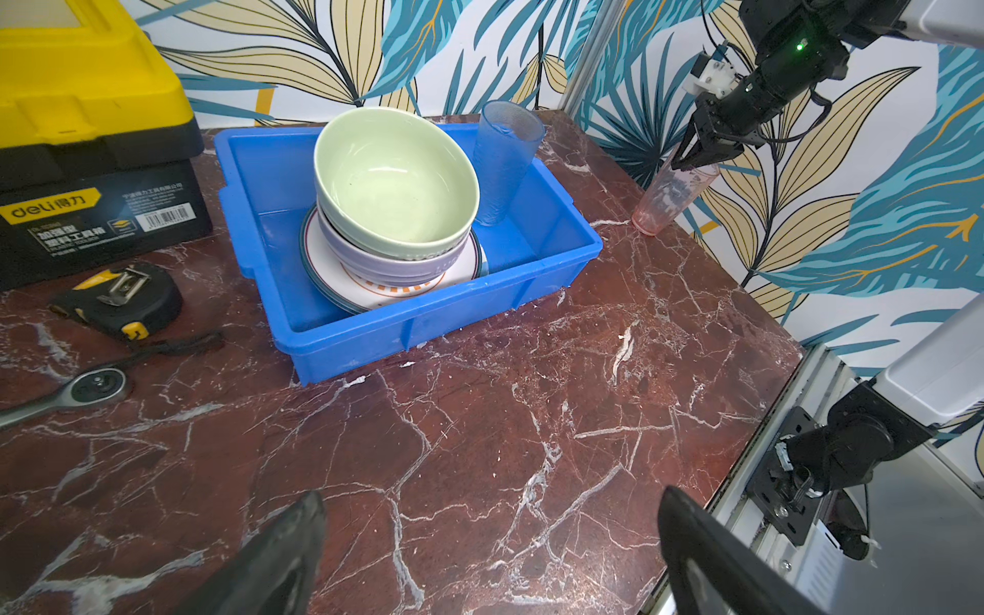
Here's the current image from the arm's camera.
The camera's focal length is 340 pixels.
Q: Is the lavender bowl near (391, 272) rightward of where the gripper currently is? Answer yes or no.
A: No
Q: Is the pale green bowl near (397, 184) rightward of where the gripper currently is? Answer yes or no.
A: No
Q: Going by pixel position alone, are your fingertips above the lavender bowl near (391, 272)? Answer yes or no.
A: No
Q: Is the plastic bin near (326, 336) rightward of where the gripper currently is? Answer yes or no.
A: No
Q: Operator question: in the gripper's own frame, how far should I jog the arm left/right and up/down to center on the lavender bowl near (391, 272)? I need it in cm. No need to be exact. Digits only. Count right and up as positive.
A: [-9, -3]
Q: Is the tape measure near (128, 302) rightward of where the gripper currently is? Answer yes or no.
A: No
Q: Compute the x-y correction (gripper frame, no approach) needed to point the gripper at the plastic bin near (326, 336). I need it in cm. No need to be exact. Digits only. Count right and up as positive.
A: [-12, -5]
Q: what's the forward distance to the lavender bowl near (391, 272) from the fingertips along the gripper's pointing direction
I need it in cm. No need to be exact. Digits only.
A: 25
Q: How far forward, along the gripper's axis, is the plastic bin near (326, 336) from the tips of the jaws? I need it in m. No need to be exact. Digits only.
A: 0.16
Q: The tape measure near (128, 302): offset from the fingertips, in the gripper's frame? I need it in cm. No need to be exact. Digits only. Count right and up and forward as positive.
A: [-30, -4, 20]
